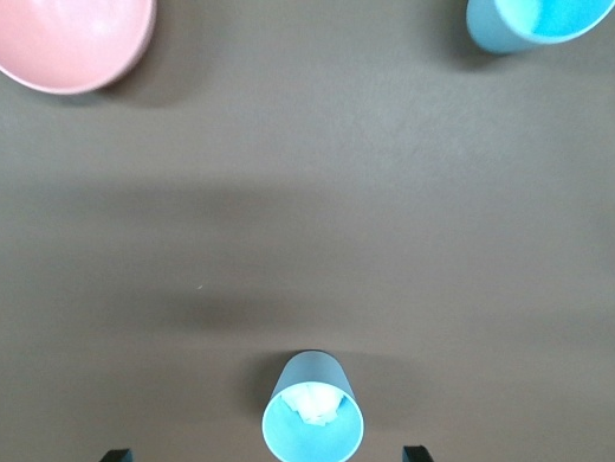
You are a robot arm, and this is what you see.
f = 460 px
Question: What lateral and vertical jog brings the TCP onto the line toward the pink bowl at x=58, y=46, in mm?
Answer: 167 millimetres to the left, 216 millimetres up

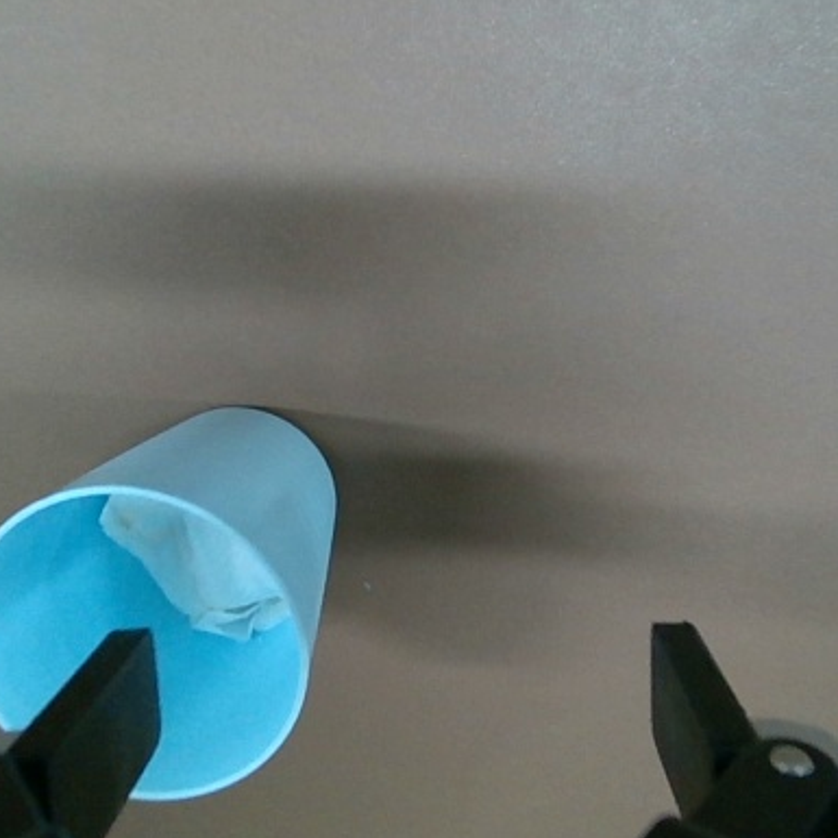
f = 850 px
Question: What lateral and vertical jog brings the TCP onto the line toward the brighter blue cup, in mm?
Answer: 43 millimetres to the left, 20 millimetres up

